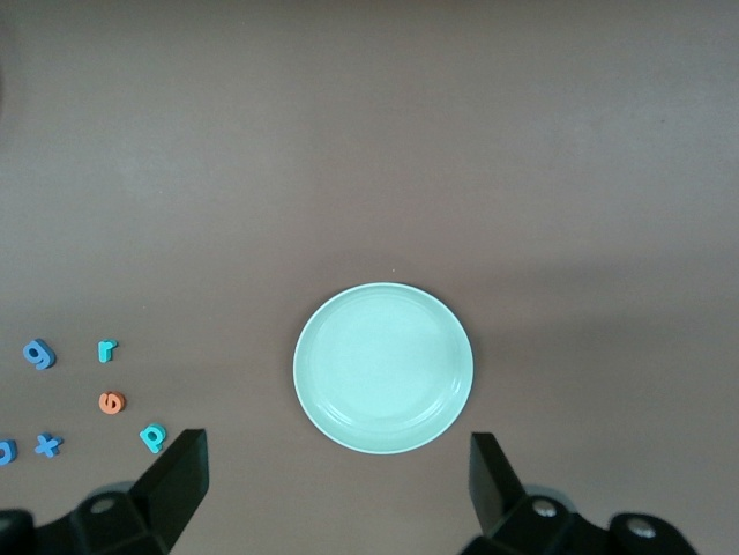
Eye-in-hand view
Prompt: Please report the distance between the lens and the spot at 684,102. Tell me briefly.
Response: About 46.3 centimeters from the camera.

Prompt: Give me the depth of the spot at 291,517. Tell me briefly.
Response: About 54.9 centimeters.

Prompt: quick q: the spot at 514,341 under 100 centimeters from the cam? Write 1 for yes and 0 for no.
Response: 1

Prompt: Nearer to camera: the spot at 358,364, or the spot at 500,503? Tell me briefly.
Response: Pretty sure it's the spot at 500,503.

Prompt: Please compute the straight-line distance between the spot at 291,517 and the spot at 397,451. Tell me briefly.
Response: 16.7 centimeters

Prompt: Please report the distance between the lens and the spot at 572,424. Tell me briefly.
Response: Estimated at 52.1 centimeters.

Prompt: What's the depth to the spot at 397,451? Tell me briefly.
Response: It's 50.8 centimeters away.

